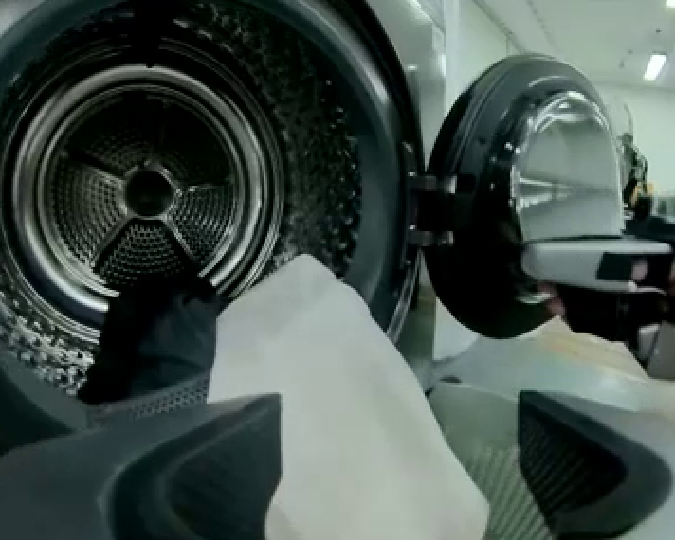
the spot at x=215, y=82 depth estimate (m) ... 0.532
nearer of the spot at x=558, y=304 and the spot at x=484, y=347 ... spot at x=558, y=304
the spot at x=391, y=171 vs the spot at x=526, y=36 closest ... spot at x=391, y=171
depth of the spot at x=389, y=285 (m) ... 0.358
